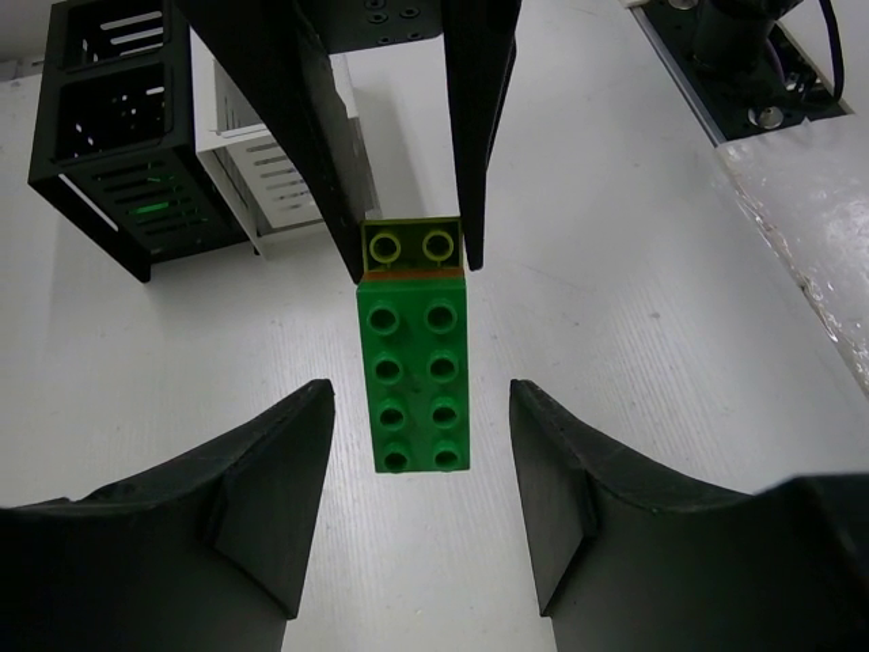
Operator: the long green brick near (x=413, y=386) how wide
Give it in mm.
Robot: It's about 30mm across.
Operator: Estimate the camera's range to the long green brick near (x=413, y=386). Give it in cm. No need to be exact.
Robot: 16cm.
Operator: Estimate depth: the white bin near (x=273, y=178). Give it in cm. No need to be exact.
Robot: The depth is 39cm.
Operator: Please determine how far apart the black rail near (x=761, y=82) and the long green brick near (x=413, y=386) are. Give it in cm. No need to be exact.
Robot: Just about 52cm.
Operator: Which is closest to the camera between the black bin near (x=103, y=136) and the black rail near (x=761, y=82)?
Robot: Looks like the black bin.
